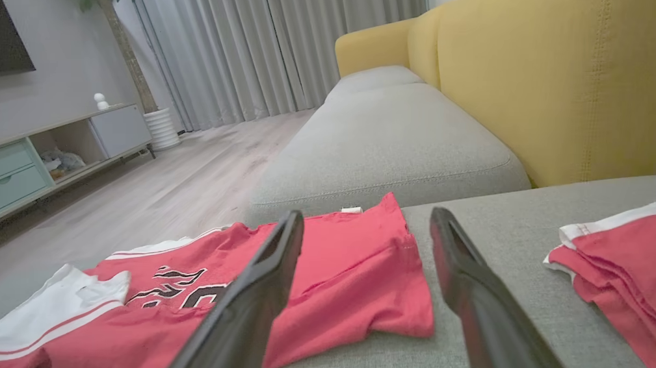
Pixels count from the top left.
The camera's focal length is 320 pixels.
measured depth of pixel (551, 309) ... 197mm
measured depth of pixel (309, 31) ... 3406mm
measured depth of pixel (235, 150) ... 2582mm
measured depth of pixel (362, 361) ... 200mm
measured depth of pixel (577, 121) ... 451mm
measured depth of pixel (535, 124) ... 550mm
